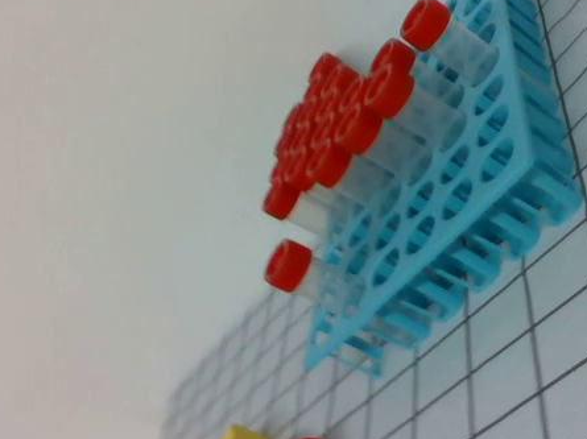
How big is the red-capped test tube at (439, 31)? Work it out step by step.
Physical span ≈ 5.8 cm
Opposite edges: (409, 12), (492, 67)
Apparent span = sqrt((492 - 409)^2 + (67 - 12)^2) = 100 px
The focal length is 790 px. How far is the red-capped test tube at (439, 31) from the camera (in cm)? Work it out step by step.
Depth = focal length * physical span / apparent span = 790 * 5.8 / 100 = 45.8 cm
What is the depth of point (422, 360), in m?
0.45
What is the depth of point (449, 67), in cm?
47.0
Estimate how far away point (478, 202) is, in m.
0.39
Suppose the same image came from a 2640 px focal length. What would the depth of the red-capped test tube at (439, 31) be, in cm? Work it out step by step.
Depth = focal length * physical span / apparent span = 2640 * 5.8 / 100 = 153.1 cm
